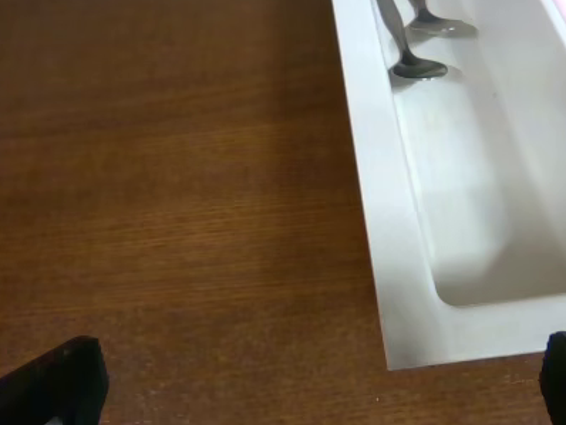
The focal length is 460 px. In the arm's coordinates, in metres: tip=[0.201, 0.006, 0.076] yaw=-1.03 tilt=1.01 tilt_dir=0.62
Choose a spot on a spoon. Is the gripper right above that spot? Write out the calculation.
Spoon: at (418, 68)
Going straight down, the gripper lands at: (352, 411)
Error right in the image ≈ 0.039 m
Error up in the image ≈ 0.168 m
Image right, in the arm's axes = (cos(yaw), sin(yaw)) = (cos(-1.03), sin(-1.03)) = (0.515, -0.857)
Image up, in the arm's axes = (-sin(yaw), cos(yaw)) = (0.857, 0.515)
Move = error right · image right + error up · image up = 0.039 · (0.515, -0.857) + 0.168 · (0.857, 0.515) = (0.164, 0.053) m
New position = tip + move = (0.201, 0.006) + (0.164, 0.053) = (0.365, 0.059) m
Length of the move = √(0.164² + 0.053²) = 0.172 m
Lined up (within 0.02 m)? 0.172 ≥ 0.02, so no
